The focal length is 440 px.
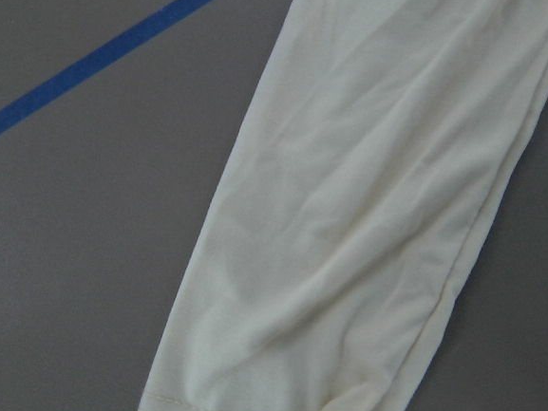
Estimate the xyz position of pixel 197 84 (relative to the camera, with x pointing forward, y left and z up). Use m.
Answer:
(0.193, 0.033, 0.052)

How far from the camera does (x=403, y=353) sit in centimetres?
16.3

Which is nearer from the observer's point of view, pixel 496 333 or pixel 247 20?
pixel 496 333

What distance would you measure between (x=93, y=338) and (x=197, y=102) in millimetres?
106

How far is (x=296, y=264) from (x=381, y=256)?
0.033m

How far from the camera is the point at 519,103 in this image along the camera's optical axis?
175 mm

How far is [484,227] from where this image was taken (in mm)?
169

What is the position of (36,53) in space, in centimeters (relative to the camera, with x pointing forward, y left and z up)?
(20.1, 10.7, 6.8)

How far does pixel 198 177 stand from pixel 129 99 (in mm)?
47

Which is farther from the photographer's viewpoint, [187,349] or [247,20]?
[247,20]

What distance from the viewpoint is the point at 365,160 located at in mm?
177

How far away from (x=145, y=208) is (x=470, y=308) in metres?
0.136

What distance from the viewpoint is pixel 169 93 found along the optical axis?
193 mm

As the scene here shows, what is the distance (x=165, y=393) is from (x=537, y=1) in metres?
0.220

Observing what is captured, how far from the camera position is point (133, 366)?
175mm

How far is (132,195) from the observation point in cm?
18.7

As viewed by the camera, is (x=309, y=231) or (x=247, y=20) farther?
(x=247, y=20)

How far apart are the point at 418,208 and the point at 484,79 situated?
0.200ft

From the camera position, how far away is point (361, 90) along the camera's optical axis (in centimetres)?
18.3

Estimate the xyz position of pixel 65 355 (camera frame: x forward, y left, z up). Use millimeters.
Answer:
(178, 84, -60)

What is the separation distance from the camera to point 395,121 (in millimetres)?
178
